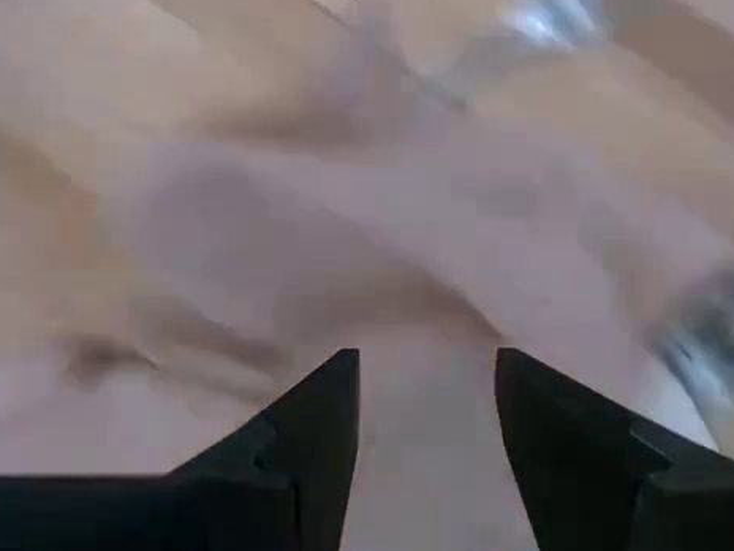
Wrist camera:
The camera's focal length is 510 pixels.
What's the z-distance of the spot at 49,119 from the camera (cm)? 23.5
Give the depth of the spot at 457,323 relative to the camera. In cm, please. 21.1
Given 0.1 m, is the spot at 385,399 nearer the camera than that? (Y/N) N
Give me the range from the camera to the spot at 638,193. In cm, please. 20.6
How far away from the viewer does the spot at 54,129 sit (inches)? 9.2
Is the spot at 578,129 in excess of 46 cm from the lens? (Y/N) N
